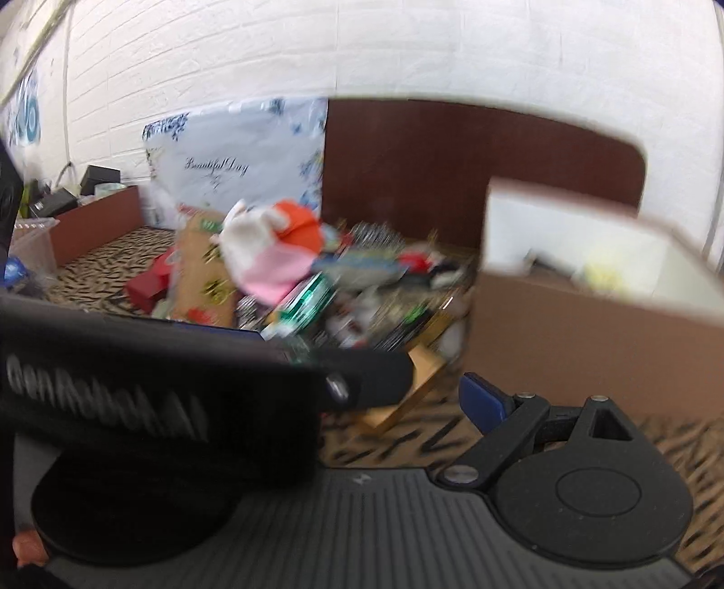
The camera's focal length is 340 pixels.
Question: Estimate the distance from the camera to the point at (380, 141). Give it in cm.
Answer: 47

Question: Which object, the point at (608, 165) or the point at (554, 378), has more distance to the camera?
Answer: point at (608, 165)

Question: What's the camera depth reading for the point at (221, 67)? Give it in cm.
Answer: 51

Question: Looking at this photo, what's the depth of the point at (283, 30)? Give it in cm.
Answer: 44

